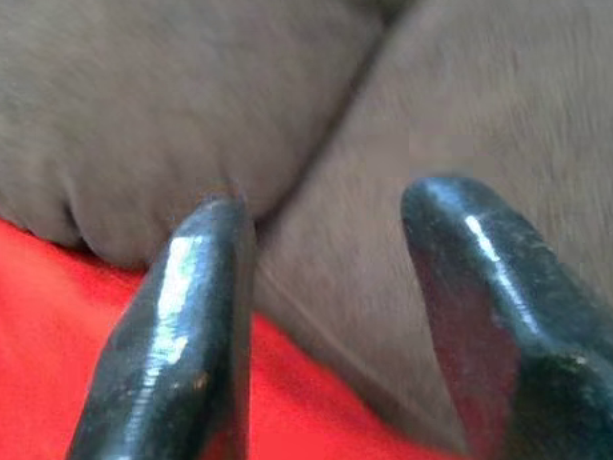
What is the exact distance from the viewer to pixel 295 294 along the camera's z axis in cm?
21.9

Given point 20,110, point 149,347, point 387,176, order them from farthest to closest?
point 387,176 > point 20,110 > point 149,347

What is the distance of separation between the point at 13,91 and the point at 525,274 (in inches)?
7.27

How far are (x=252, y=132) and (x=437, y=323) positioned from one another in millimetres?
131

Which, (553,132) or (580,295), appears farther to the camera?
(553,132)

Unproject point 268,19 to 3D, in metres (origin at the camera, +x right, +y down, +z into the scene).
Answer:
(-0.015, -0.080, 0.204)

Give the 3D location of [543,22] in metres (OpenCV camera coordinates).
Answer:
(0.098, -0.086, 0.227)

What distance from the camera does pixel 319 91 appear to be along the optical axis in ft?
0.708

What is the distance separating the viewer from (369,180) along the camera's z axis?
22.4 centimetres

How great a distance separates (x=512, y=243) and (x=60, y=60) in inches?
6.77

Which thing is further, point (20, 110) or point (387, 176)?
point (387, 176)

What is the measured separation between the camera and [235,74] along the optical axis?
0.198 m

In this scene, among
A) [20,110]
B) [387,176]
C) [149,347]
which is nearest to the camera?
[149,347]

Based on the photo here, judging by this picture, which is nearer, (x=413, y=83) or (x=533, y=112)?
(x=533, y=112)

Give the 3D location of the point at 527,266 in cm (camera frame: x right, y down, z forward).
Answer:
(2.8, 0.5, 6.9)

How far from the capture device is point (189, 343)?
60 mm

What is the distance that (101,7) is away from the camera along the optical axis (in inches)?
7.44

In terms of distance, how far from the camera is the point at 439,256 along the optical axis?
0.086 metres

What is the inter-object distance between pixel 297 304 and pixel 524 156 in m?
0.102

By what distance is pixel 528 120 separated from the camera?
0.205m

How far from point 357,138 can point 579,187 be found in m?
0.088

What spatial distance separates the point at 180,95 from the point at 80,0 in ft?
0.161

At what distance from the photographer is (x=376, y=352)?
0.639ft
